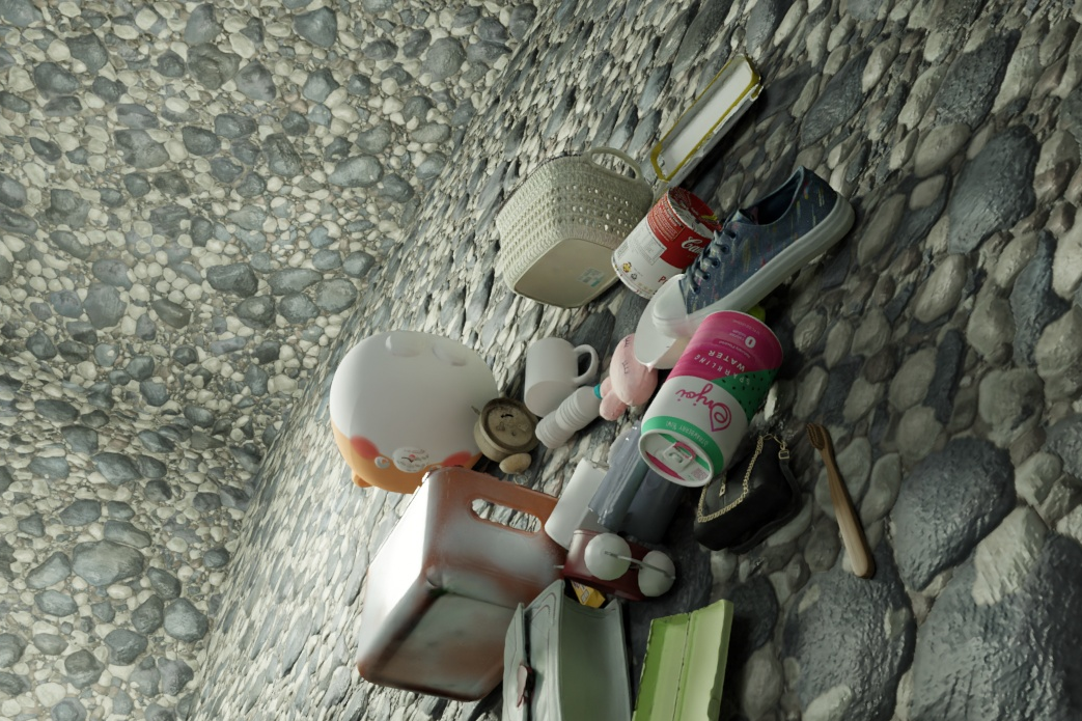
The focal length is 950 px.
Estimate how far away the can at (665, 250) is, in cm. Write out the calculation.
Endpoints: (701, 200), (627, 288)
Physical span ~ 14.4 cm
Span in pixels = sqrt((701 - 627)**2 + (288 - 200)**2) = 115 px
Distance from the camera = focal length * physical span / span in pixels = 950 * 14.4 / 115 = 119.0 cm
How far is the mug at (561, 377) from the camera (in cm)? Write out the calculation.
Endpoints: (545, 337), (545, 415)
Physical span ~ 11.0 cm
Span in pixels = 415 - 337 = 78 px
Distance from the camera = focal length * physical span / span in pixels = 950 * 11.0 / 78 = 134.0 cm
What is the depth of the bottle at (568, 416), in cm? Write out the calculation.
Endpoints: (537, 438), (600, 387)
Physical span ~ 10.8 cm
Span in pixels = sqrt((600 - 537)**2 + (438 - 387)**2) = 81 px
Distance from the camera = focal length * physical span / span in pixels = 950 * 10.8 / 81 = 126.7 cm
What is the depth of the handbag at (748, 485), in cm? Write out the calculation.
Endpoints: (695, 540), (789, 454)
Physical span ~ 11.5 cm
Span in pixels = sqrt((789 - 695)**2 + (540 - 454)**2) = 127 px
Distance from the camera = focal length * physical span / span in pixels = 950 * 11.5 / 127 = 86.0 cm
